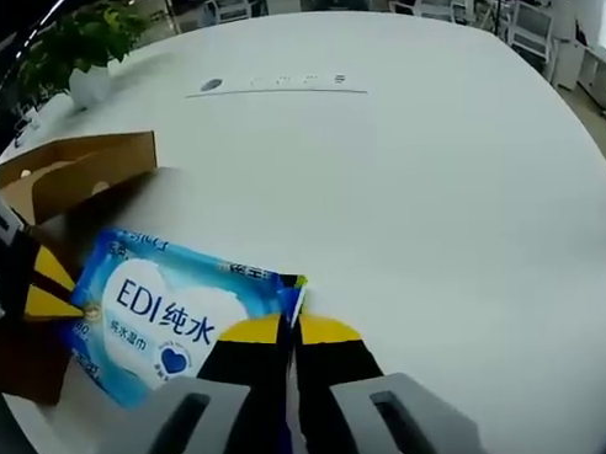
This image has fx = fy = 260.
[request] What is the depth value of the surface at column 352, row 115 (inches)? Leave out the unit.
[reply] 10.5
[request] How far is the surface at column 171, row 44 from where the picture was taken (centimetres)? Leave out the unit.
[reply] 67.9
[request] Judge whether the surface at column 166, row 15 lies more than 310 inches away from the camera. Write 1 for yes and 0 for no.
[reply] 0
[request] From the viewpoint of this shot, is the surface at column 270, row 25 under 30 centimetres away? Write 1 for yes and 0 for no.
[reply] 0
